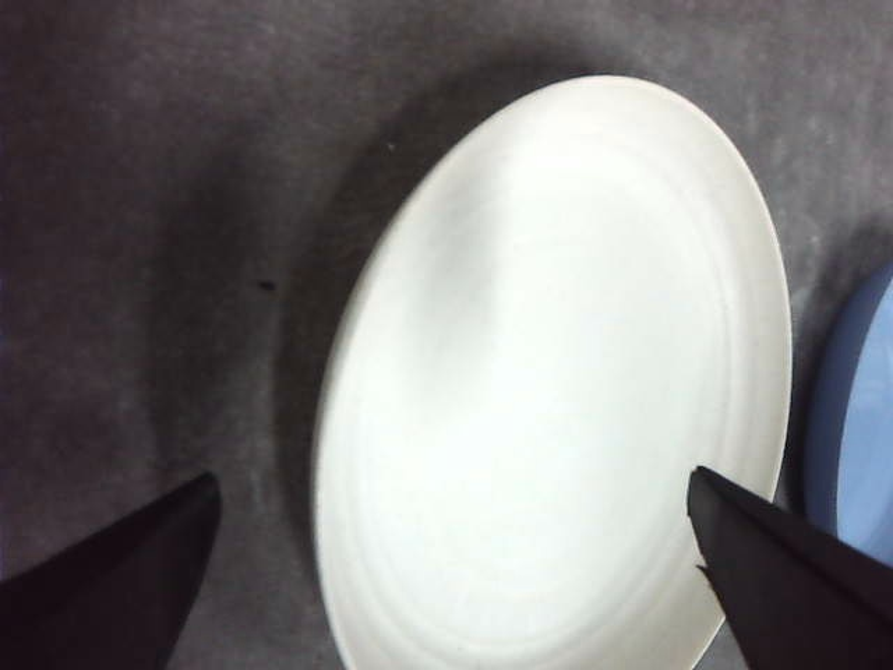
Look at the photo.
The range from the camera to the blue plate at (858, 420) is 34.7 cm.
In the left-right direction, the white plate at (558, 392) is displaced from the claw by 3.2 cm to the right.
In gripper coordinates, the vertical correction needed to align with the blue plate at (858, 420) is 9.4 cm down.
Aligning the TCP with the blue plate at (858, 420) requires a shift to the right.
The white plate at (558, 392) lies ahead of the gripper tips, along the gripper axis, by 8.1 cm.
